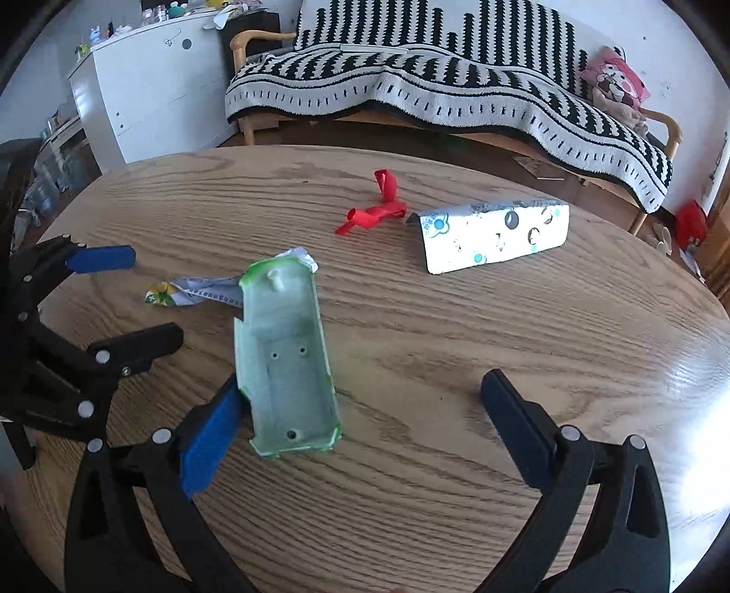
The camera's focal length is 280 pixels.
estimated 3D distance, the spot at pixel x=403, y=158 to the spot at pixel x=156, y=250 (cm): 22.6
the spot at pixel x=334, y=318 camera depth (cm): 13.7
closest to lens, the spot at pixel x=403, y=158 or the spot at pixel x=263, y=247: spot at pixel x=263, y=247
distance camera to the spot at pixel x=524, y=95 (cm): 53.1
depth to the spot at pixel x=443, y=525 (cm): 8.1
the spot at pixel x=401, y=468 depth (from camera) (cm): 9.6
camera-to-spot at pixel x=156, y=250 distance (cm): 17.2
